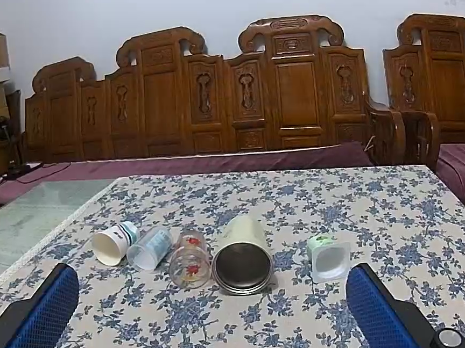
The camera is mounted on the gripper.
Q1. What distance separates the white paper cup seen at (111, 244) from the camera, in cm?
A1. 59.0 centimeters

Q2. In the real world, how wide is the white paper cup seen at (111, 244), in cm?
A2. 6.2 centimeters

